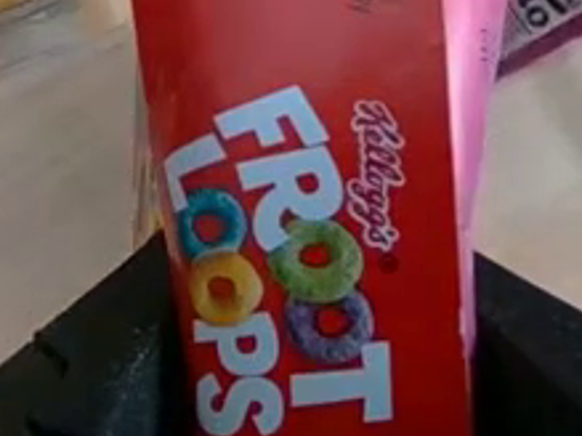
the point at (580, 370) camera depth:
7.2 cm
range to the point at (434, 264):
7.3 cm
viewer distance to the point at (482, 354):
8.3 cm
camera-to-point at (477, 11) distance:
7.4 cm
front-most of the point at (22, 357), the point at (33, 75):
the point at (22, 357)
range the point at (434, 264) to the point at (477, 11):
2.2 cm
